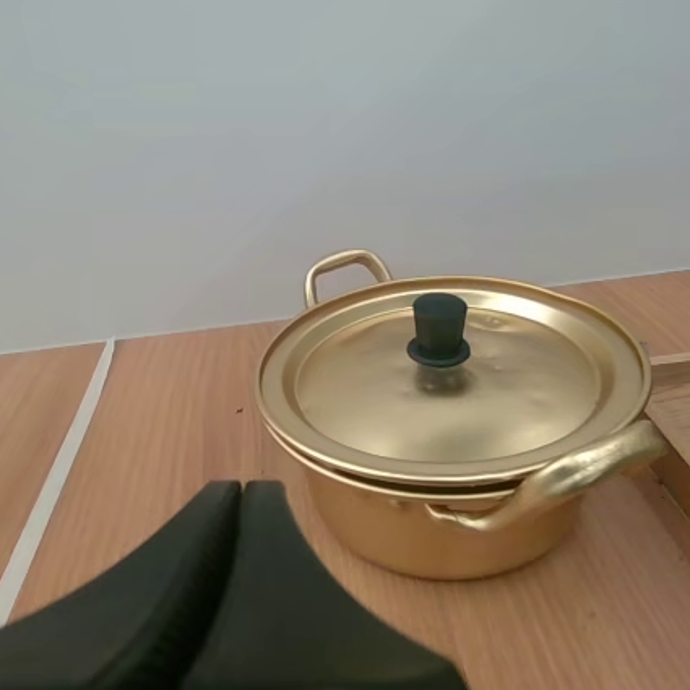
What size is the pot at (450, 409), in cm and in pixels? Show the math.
Real span ≈ 15.6 cm
Opposite edges: (257, 385), (637, 464)
Span in pixels = √((637 - 257)² + (464 - 385)²) = 388 px
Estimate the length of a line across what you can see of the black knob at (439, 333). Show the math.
Real span ≈ 3.3 cm
Opposite edges: (439, 293), (439, 367)
Span in pixels = 367 - 293 = 74 px
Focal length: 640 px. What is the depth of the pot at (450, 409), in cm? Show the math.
Distance = focal length · real span / span in pixels = 640 · 15.6 / 388 = 25.7 cm
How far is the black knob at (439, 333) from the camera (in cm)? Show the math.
Distance = focal length · real span / span in pixels = 640 · 3.3 / 74 = 28.5 cm
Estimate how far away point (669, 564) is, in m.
0.266
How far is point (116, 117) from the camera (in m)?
0.422
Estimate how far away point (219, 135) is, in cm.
43.1
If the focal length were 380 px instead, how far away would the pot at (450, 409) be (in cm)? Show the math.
Distance = focal length · real span / span in pixels = 380 · 15.6 / 388 = 15.3 cm
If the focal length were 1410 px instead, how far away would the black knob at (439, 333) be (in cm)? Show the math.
Distance = focal length · real span / span in pixels = 1410 · 3.3 / 74 = 62.9 cm
